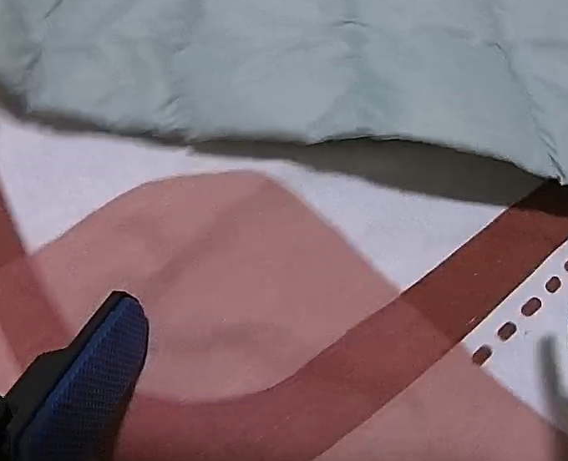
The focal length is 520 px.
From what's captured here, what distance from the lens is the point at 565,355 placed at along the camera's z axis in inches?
4.63

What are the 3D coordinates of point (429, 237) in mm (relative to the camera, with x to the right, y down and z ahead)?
(38, 2, 133)

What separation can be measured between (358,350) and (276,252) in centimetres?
3.1

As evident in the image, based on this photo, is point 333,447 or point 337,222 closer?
point 333,447

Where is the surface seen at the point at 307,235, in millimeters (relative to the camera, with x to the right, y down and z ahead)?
(6, 1, 131)

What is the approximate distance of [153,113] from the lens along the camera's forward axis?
5.45 inches

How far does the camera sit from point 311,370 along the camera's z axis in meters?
0.11

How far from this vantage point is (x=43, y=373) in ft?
0.27

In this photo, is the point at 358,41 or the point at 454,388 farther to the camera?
the point at 358,41

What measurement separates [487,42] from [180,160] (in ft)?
0.36

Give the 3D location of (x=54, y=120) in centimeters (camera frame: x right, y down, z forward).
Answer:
(-7.1, -3.1, 14.5)

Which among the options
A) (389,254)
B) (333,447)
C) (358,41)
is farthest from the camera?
(358,41)

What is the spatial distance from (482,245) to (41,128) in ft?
0.43

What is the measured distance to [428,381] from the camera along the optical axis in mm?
113

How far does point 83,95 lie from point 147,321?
6.9 cm

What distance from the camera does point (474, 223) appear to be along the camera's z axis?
0.445ft

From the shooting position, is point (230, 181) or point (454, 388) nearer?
point (454, 388)

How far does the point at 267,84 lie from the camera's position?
0.458 ft

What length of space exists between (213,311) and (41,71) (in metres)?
0.09

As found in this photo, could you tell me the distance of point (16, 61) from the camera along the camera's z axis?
0.450 feet

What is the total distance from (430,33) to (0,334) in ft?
0.51

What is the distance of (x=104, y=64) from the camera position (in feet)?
0.47

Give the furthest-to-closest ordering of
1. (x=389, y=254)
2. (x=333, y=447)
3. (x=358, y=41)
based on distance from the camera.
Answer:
(x=358, y=41)
(x=389, y=254)
(x=333, y=447)
